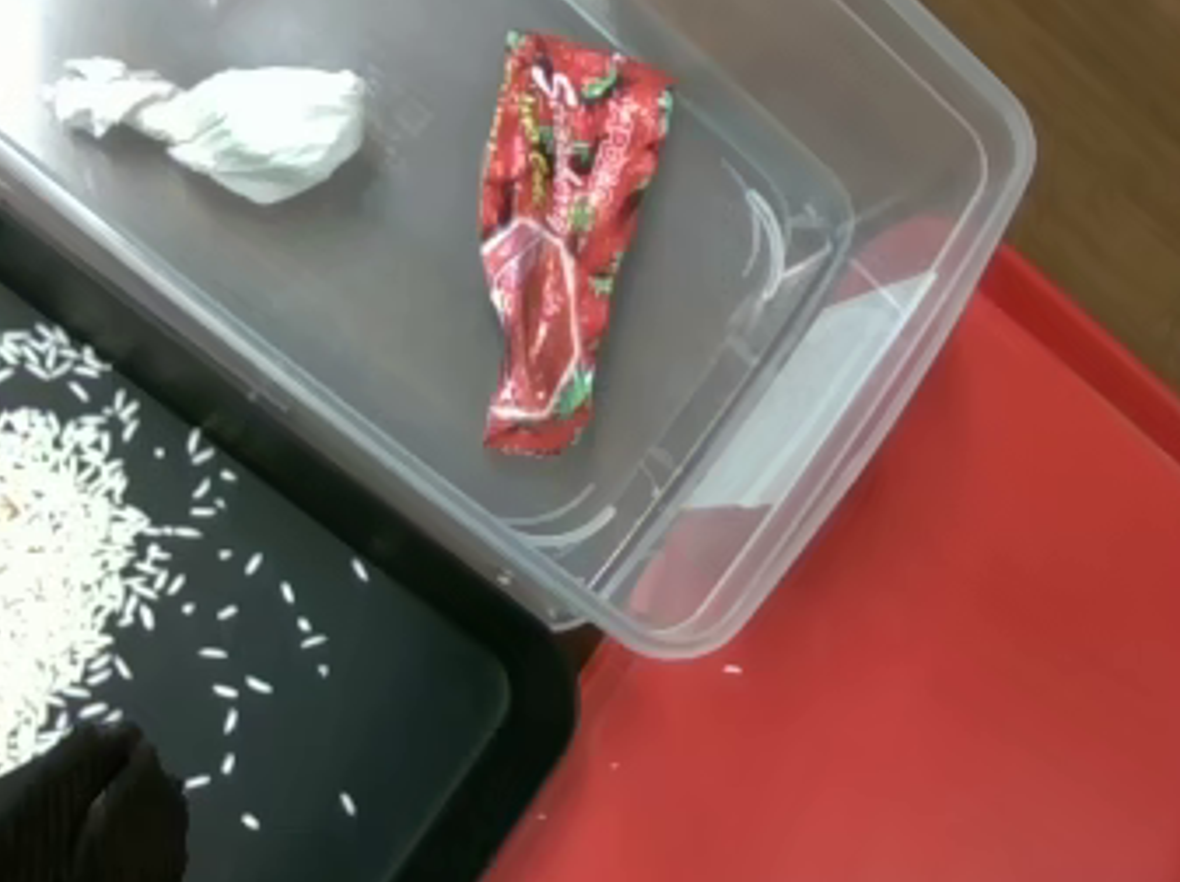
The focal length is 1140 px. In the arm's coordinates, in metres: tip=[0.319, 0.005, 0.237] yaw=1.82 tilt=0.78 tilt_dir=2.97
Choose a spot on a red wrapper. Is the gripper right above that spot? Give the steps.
Red wrapper: pixel (586, 103)
Spot straight below the gripper: (389, 694)
Gap right in the picture ≈ 0.045 m
Gap up in the picture ≈ 0.182 m
Picture right, in the arm's axes = (cos(yaw), sin(yaw)) = (cos(1.82), sin(1.82)) = (-0.247, 0.969)
Picture up, in the arm's axes = (-sin(yaw), cos(yaw)) = (-0.969, -0.247)
Move = gap right × picture right + gap up × picture up = 0.045 × (-0.247, 0.969) + 0.182 × (-0.969, -0.247) = (-0.187, -0.001) m
Goal = tip + move = (0.319, 0.005) + (-0.187, -0.001) = (0.132, 0.004) m
Distance to move = √((-0.187)² + (-0.001)²) = 0.187 m
Lined up (within 0.02 m)? 0.187 ≥ 0.02, so no
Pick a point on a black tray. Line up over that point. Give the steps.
Black tray: pixel (428, 729)
Spot straight below the gripper: (389, 694)
Gap right in the picture ≈ 0.012 m
Gap up in the picture ≈ -0.010 m
Picture right, in the arm's axes = (cos(yaw), sin(yaw)) = (cos(1.82), sin(1.82)) = (-0.247, 0.969)
Picture up, in the arm's axes = (-sin(yaw), cos(yaw)) = (-0.969, -0.247)
Move = gap right × picture right + gap up × picture up = 0.012 × (-0.247, 0.969) + (-0.010) × (-0.969, -0.247) = (0.007, 0.014) m
Goal = tip + move = (0.319, 0.005) + (0.007, 0.014) = (0.326, 0.019) m
Distance to move = √(0.007² + 0.014²) = 0.016 m
Already lined up (within 0.02 m)? 0.016 < 0.02, so yes
